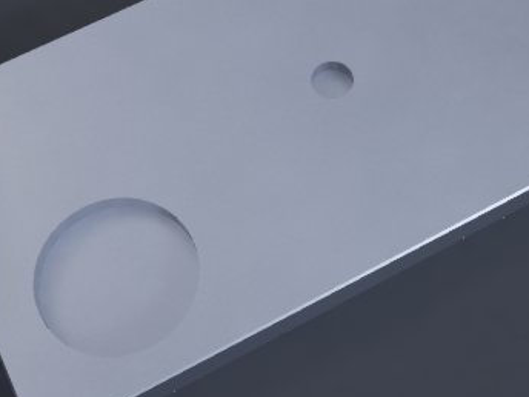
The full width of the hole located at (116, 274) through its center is 3.5 cm.
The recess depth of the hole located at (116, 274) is 0.5 cm.
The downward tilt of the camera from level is 67 degrees.
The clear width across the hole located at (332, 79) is 1.0 cm.
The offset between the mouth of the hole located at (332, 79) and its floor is 0.4 cm.
